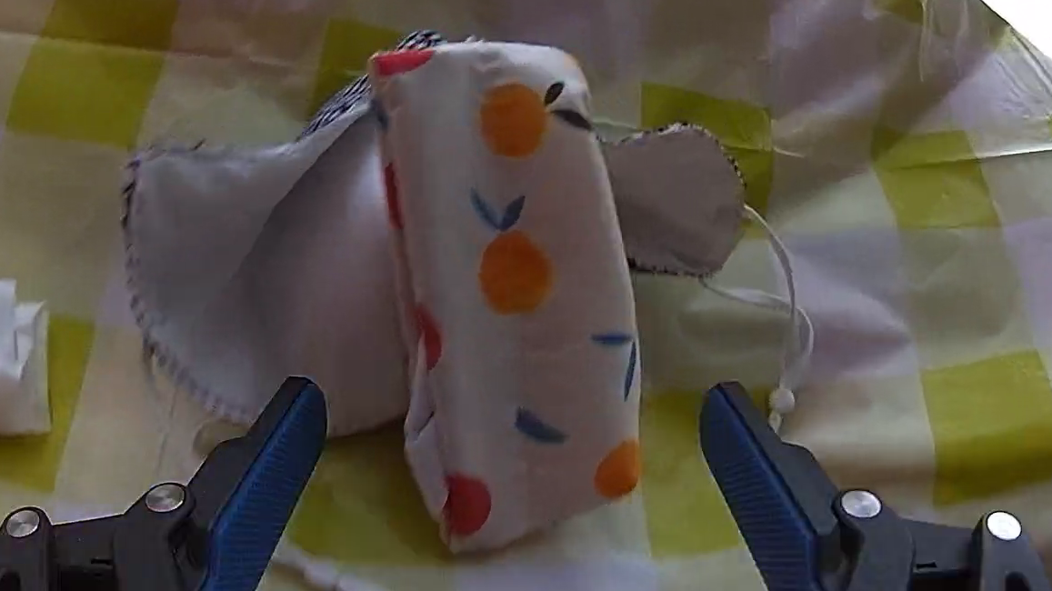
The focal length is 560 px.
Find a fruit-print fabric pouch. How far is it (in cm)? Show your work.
Location: (521, 295)
Edge pixels: (400, 303), (630, 281)
Span in the image = sqrt((630 - 400)^2 + (303 - 281)^2) = 231 px
Actual span ≈ 5.0 cm
Depth = focal length * actual span / span in the image = 560 * 5.0 / 231 = 12.1 cm
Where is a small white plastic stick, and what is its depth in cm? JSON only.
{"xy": [348, 582], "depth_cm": 11.7}
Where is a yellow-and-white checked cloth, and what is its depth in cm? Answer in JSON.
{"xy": [930, 405], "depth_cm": 15.3}
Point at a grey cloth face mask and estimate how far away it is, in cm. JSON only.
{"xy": [248, 259], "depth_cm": 12.1}
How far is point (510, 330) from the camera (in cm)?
11.8
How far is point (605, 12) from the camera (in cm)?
19.5
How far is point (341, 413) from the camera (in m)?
0.131
